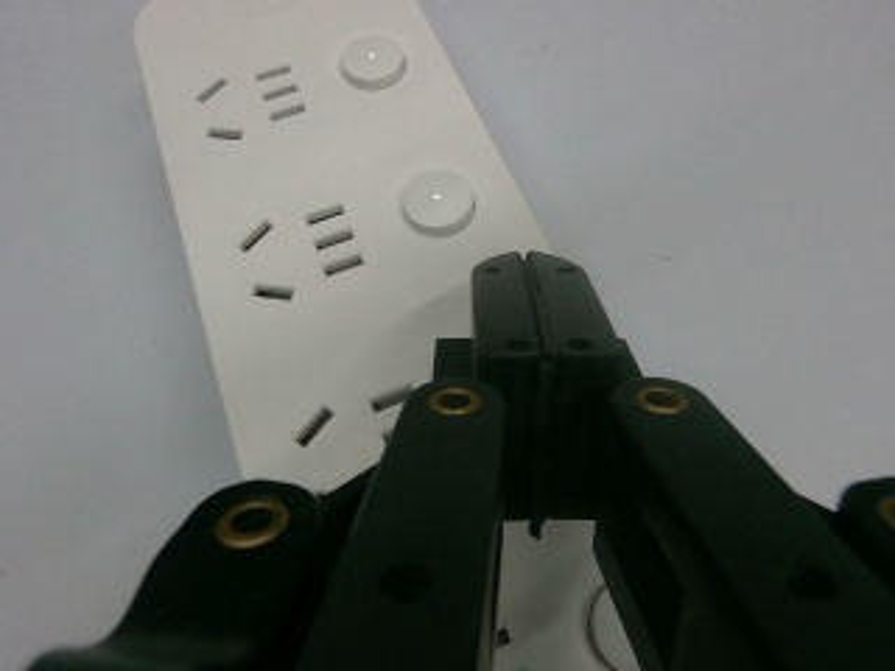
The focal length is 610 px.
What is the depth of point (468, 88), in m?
0.178
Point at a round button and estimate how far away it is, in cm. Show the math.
Position in the image: (370, 57)
Edges: (342, 62), (404, 62)
Span in the image = 404 − 342 = 62 px
True span ≈ 1.4 cm
Distance from the camera = focal length × true span ÷ span in the image = 610 × 1.4 ÷ 62 = 13.8 cm
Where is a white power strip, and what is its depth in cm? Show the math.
Position in the image: (348, 197)
Edges: (187, 258), (510, 177)
Span in the image = √((510 − 187)² + (258 − 177)²) = 333 px
True span ≈ 6.6 cm
Distance from the camera = focal length × true span ÷ span in the image = 610 × 6.6 ÷ 333 = 12.1 cm
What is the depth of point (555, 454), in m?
0.083
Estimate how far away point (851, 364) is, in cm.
14.1
